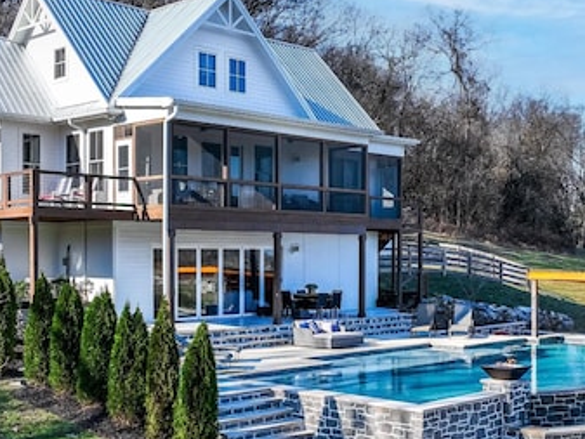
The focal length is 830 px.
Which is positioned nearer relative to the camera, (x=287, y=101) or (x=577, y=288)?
(x=287, y=101)

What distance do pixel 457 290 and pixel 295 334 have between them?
10354mm

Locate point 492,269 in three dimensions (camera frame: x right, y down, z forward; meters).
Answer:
(7.43, 1.87, 30.50)

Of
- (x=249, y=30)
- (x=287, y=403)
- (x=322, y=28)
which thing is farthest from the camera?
(x=322, y=28)

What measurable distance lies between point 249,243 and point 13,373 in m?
8.08

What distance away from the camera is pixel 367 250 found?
24.2m

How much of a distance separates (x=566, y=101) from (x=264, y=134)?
36.0 m

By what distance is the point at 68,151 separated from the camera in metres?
21.5

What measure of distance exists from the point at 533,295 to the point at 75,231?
1158cm

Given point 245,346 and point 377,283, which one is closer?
point 245,346

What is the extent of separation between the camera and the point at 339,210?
22862 millimetres

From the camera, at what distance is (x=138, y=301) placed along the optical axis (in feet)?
63.5

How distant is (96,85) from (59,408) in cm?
973

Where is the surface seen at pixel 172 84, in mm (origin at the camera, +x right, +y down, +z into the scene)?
(-2858, -3252, 20579)

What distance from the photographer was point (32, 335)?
14.0m

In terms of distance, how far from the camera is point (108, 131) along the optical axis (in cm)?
2024

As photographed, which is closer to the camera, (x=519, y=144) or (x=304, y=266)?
(x=304, y=266)

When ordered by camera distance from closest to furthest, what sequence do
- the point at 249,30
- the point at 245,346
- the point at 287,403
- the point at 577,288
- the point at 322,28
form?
the point at 287,403 < the point at 245,346 < the point at 249,30 < the point at 577,288 < the point at 322,28

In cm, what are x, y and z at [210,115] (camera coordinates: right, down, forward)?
(-185, -238, 1948)

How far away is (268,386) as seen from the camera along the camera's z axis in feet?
41.9

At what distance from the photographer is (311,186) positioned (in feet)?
71.1

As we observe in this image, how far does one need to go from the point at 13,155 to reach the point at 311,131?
23.9 ft

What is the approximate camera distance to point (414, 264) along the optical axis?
2918 cm
